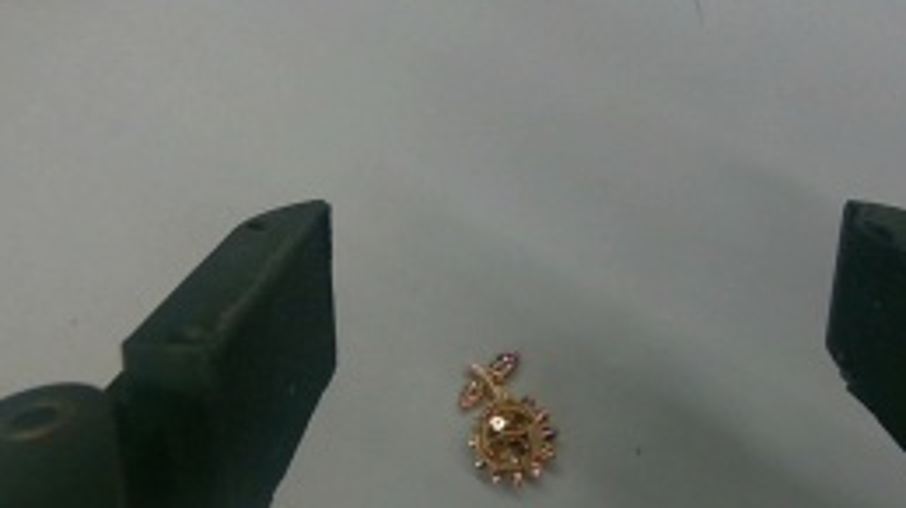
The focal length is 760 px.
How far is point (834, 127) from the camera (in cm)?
14.6
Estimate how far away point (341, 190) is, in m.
0.15
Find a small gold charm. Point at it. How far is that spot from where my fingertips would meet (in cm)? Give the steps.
Where the fingertips would meet: at (573, 246), depth ≈ 11.2 cm
Small gold charm: at (512, 439), depth ≈ 13.0 cm
Ahead = object depth - fingertip depth = 13.0 - 11.2 = 1.8 cm
Right of the fingertips ≈ -0.9 cm
Down from the fingertips ≈ 3.4 cm
Straight-line distance = √(ahead² + right² + down²) = √(1.8² + (-0.9)² + 3.4²) = 4.0 cm
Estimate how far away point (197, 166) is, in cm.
15.0
